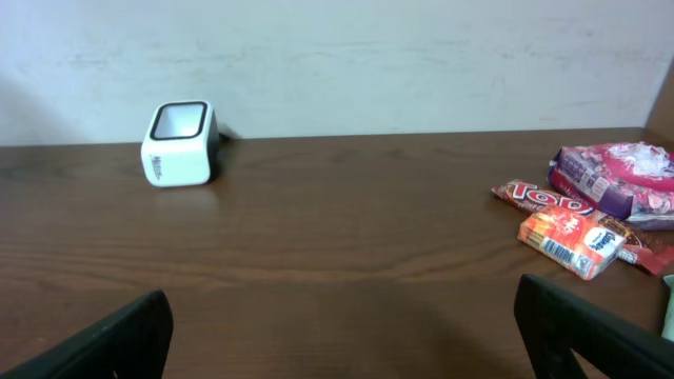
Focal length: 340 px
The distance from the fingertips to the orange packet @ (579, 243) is 32.2 centimeters.
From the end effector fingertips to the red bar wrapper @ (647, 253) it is 37.6 centimeters.
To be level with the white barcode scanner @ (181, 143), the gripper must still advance 35.3 centimeters.
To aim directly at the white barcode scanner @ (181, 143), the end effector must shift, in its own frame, down.
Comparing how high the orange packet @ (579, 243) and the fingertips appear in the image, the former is higher.
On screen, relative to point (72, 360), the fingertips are higher.
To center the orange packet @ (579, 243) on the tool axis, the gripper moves 23.0 centimeters to the right and 10.9 centimeters down.
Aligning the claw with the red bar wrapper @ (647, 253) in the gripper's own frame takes 29.7 centimeters to the right and 11.9 centimeters down.
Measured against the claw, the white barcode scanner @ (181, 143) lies left.
